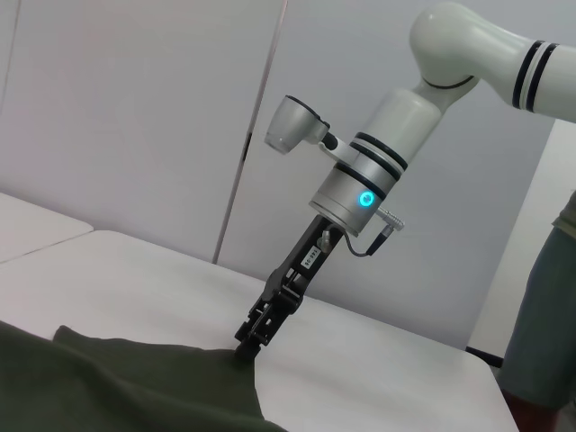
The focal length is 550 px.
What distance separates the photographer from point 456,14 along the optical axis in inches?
17.36

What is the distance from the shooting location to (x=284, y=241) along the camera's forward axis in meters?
0.782

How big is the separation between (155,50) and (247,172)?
209mm

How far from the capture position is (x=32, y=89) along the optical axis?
80.1 cm

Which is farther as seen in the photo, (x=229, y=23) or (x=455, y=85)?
(x=229, y=23)

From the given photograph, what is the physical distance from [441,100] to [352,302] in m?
0.373

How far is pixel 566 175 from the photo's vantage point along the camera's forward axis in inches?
80.71

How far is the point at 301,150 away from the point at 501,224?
0.945ft

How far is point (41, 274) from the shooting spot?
60.1 cm

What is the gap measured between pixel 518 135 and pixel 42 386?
0.620 meters

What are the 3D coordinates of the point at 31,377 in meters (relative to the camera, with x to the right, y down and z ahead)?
(-0.184, 0.117, 0.407)

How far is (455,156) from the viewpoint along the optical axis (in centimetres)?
73.3

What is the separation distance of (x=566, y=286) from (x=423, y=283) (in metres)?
0.351

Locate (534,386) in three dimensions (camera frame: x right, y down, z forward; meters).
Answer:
(0.459, 0.305, 1.007)

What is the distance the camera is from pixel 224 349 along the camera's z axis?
547 mm

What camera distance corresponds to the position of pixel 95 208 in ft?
2.685

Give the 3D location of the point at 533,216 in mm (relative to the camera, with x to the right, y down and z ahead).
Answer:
(951, -10, 2093)

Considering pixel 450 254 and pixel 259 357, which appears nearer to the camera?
pixel 259 357

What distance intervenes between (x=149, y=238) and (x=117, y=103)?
0.653ft

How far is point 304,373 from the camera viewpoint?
54.9cm

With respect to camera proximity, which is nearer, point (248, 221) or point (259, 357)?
point (259, 357)
